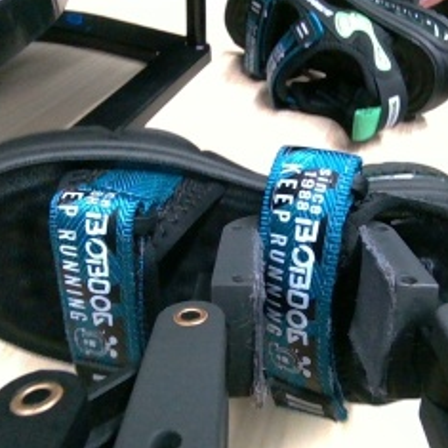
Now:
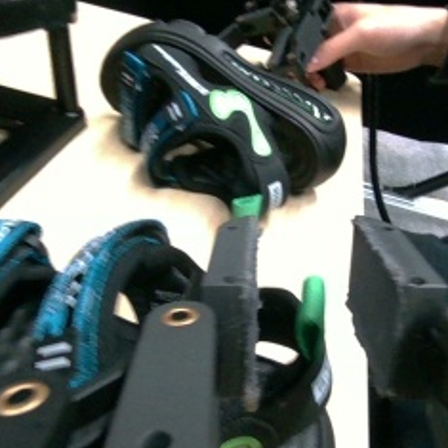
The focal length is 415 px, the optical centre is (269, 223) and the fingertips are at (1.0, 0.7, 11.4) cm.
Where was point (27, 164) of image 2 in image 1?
[169, 85]
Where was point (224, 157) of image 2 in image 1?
[339, 83]
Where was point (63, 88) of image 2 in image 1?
[195, 24]
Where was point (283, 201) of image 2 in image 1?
[396, 121]
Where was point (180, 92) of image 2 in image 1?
[306, 13]
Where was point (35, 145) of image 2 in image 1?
[173, 71]
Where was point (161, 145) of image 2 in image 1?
[286, 64]
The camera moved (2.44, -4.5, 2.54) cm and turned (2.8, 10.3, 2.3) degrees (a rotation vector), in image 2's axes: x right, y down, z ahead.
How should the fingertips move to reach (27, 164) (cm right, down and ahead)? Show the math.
In image 1: (169, 85)
Lens distortion: small
Corrected for the turn = (169, 85) rotated by (-2.8, -10.3, -2.3) degrees = (82, 105)
Shift in y = 105 - 164 = -59 px
Pixels from centre = 105 - 223 = -118 px
Depth = (focal length · move down - pixels from centre · move ahead) / shift = (415 · (-4.5) - (-118) · 2.54) / (-59) = (-1867.5 - (-299.72)) / (-59) = -1567.78 / (-59) = 26.6 cm
Right of the camera = (x - centre x) · depth / focal length = (27 - 269) · 26.6 / 415 = -15.5 cm
Down from the camera = (y - centre y) · depth / focal length = (164 - 223) · 26.6 / 415 = -3.8 cm
Offset = (right, down, depth) - fingertips = (-15.5, -3.8, 26.6) - (1.0, 0.7, 11.4) = (-16.5, -4.5, 15.2) cm
Between the fingers? no
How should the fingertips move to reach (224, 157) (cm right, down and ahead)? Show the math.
In image 1: (339, 83)
Lens distortion: small
Corrected for the turn = (339, 83) rotated by (-2.8, -10.3, -2.3) degrees = (258, 106)
Shift in y = 106 - 157 = -51 px
Pixels from centre = 106 - 223 = -117 px
Depth = (focal length · move down - pixels from centre · move ahead) / shift = (415 · (-4.5) - (-117) · 2.54) / (-51) = (-1867.5 - (-297.18)) / (-51) = -1570.32 / (-51) = 30.8 cm
Right of the camera = (x - centre x) · depth / focal length = (224 - 269) · 30.8 / 415 = -3.3 cm
Down from the camera = (y - centre y) · depth / focal length = (157 - 223) · 30.8 / 415 = -4.9 cm
Offset = (right, down, depth) - fingertips = (-3.3, -4.9, 30.8) - (1.0, 0.7, 11.4) = (-4.3, -5.6, 19.4) cm
Between the fingers? no
